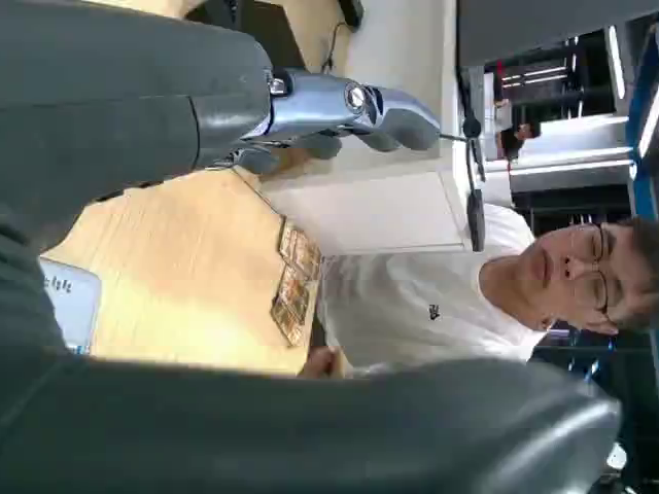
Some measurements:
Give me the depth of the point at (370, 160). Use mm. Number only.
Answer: 516
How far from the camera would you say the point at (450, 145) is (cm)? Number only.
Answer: 48.7
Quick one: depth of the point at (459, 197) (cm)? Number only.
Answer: 51.8
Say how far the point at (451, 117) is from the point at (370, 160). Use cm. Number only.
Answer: 10.2
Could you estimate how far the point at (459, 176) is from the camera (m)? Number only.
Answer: 0.509
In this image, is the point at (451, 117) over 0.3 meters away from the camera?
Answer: yes
